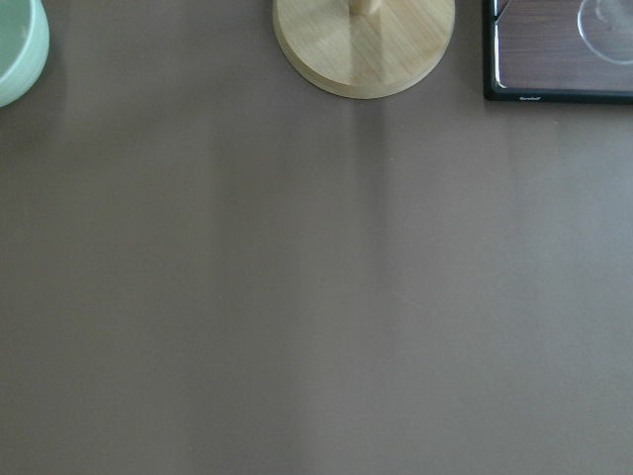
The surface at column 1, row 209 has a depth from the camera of 370 millimeters.
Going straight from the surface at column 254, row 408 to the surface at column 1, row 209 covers 259 millimeters.
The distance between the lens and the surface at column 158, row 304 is 358 millimeters.
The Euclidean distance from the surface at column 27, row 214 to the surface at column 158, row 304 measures 132 millimeters.
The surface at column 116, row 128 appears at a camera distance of 373 millimeters.
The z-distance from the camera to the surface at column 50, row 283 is 362 millimeters.
